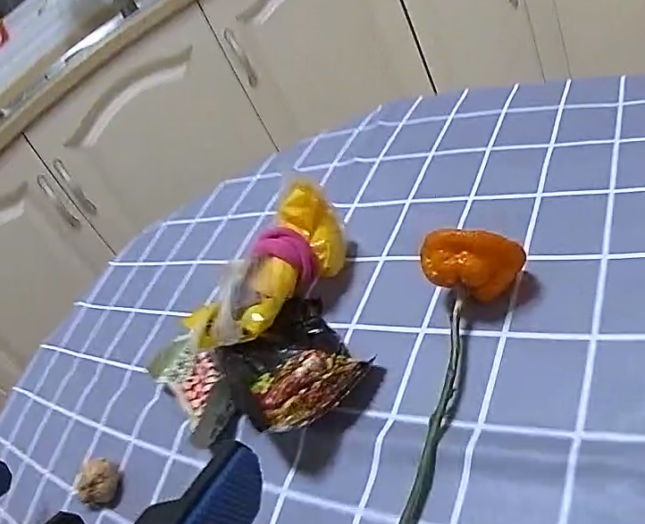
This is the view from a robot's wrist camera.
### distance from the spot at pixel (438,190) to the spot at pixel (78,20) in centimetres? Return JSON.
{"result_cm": 152.9}

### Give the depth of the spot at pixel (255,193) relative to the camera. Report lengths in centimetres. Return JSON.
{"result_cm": 36.2}

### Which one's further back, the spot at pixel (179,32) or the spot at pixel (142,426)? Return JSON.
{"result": "spot at pixel (179,32)"}

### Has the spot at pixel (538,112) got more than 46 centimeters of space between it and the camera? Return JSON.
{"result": false}

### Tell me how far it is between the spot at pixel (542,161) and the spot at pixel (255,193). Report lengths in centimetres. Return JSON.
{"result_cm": 18.7}

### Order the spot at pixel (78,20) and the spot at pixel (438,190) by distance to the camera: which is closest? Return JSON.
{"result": "spot at pixel (438,190)"}

